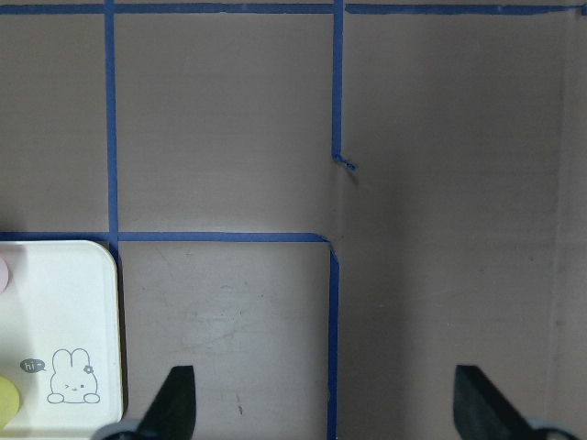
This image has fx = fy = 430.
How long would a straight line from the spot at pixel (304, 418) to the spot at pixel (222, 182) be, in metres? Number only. 0.278
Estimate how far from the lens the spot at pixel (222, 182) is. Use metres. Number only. 0.459
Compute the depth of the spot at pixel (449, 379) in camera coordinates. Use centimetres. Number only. 47.1
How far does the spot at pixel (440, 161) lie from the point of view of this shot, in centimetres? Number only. 45.5
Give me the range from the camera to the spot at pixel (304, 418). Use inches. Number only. 18.8
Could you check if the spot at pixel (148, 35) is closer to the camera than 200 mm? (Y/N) N
